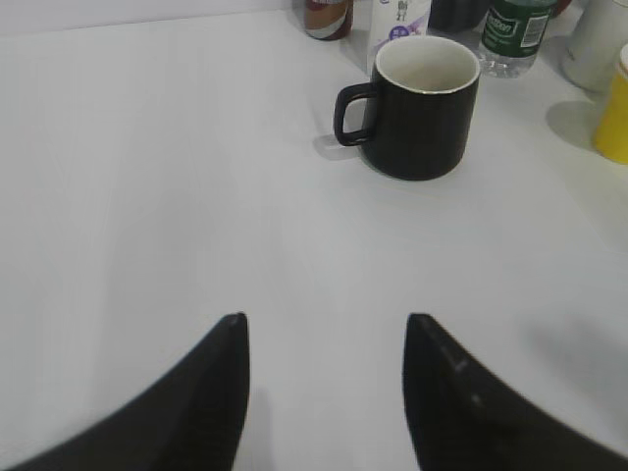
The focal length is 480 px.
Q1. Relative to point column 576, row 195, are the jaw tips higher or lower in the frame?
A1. lower

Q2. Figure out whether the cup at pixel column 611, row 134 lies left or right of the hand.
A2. right

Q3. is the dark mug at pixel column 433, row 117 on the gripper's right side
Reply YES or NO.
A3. YES

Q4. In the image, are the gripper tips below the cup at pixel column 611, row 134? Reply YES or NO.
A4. YES

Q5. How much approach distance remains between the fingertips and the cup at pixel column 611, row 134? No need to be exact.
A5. about 0.32 m

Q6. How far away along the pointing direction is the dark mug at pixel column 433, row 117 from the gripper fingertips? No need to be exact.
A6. about 0.27 m

